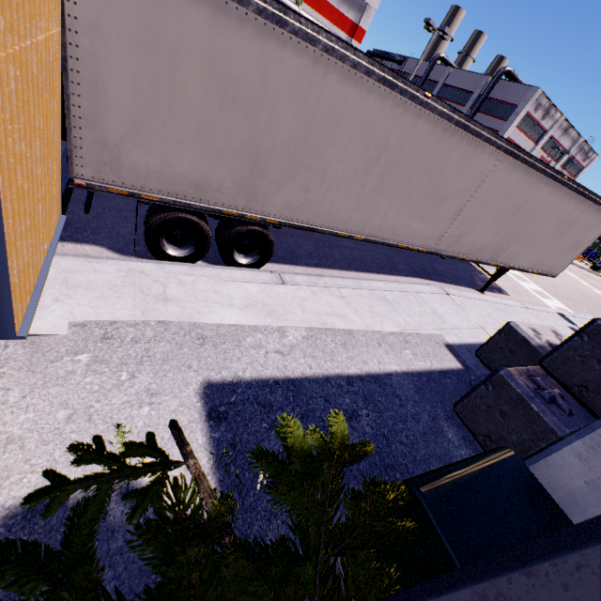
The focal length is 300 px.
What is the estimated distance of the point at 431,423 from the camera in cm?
414

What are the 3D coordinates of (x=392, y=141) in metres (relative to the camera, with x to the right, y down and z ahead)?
(1.65, -2.85, 5.38)

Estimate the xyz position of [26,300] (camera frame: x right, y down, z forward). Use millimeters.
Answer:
(-2642, 5, 2900)

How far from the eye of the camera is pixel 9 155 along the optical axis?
6.74 feet

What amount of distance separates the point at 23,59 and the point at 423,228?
708 centimetres

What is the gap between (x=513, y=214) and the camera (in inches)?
318

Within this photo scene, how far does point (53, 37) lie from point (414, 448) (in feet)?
18.8

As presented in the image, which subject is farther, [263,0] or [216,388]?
[263,0]

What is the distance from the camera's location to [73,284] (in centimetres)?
346

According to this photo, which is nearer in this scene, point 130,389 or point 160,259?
point 130,389

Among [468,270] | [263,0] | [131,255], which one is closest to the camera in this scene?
[263,0]

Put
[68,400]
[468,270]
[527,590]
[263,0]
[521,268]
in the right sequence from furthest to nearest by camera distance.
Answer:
[468,270], [521,268], [263,0], [68,400], [527,590]

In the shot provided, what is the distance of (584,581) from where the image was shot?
424mm

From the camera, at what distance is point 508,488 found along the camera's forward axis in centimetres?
223

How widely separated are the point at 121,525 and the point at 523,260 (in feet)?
39.6

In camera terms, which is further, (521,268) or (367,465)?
(521,268)

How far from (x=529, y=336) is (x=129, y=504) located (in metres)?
6.25

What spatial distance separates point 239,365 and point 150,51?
3811 mm

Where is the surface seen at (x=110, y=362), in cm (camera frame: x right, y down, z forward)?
(-184, 59, 290)

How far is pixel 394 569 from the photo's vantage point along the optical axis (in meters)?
0.94

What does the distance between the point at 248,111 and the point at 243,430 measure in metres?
4.18

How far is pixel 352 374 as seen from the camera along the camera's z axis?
13.8 feet

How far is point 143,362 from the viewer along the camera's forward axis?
301 cm
